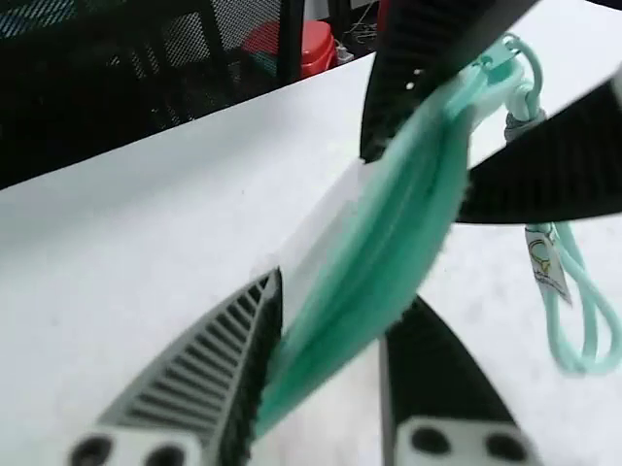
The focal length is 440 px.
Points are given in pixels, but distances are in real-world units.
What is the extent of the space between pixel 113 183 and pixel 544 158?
54.9 centimetres

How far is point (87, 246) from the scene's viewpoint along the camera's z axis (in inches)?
17.98

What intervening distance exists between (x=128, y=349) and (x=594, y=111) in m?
0.34

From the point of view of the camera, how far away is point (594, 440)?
0.24m

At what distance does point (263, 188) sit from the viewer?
469 mm

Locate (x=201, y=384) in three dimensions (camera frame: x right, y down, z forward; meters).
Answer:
(-0.023, 0.031, 0.091)

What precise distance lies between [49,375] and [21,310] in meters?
0.10

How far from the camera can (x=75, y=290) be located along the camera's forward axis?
1.328 ft

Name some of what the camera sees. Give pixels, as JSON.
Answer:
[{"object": "tag", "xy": [545, 260]}, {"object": "mint-green pouch", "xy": [389, 253]}]

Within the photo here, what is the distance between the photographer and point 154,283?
39.2 cm

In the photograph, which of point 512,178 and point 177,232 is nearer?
point 512,178

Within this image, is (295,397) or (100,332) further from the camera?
(100,332)

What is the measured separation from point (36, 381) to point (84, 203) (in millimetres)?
258

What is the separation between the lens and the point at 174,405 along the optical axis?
0.09 meters

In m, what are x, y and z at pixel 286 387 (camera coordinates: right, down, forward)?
(-0.006, 0.036, 0.105)

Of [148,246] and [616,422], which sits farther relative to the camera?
[148,246]

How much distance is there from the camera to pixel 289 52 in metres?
0.58

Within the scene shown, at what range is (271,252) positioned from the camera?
1.265 feet
